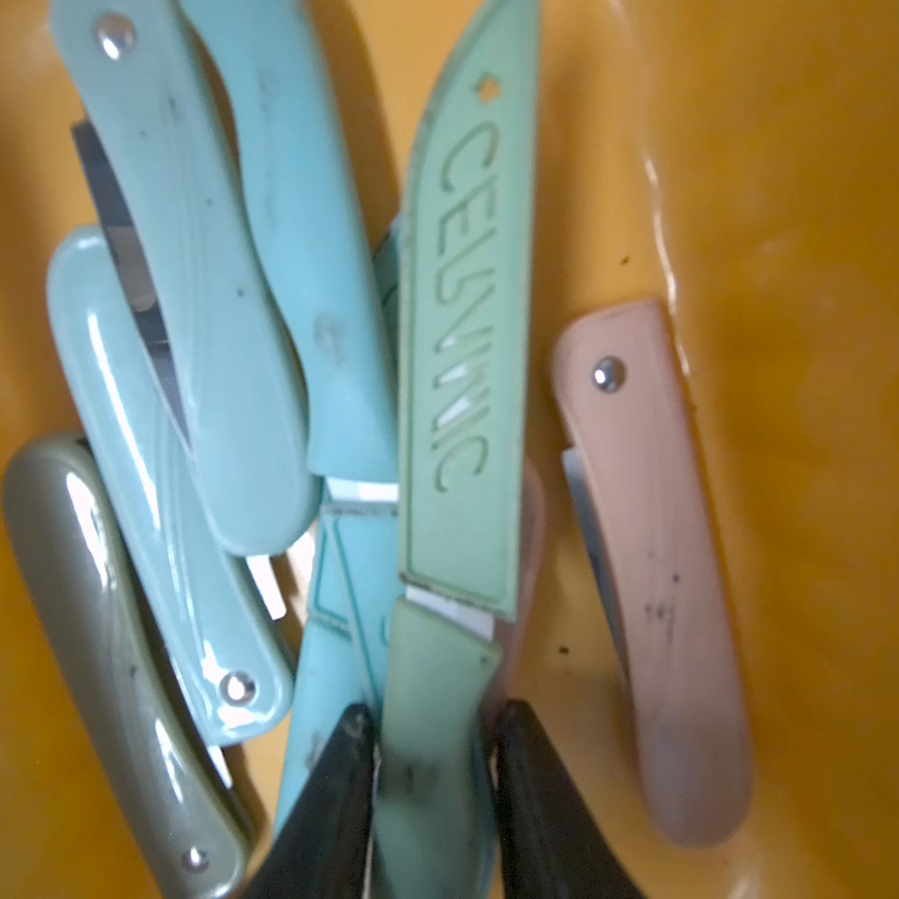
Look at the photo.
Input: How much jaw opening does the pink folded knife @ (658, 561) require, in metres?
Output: 0.022m
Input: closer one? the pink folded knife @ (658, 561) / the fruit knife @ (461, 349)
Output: the fruit knife
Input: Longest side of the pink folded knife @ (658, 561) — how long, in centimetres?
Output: 9.9cm
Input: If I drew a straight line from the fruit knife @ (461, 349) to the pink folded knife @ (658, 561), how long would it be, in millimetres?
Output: 55mm
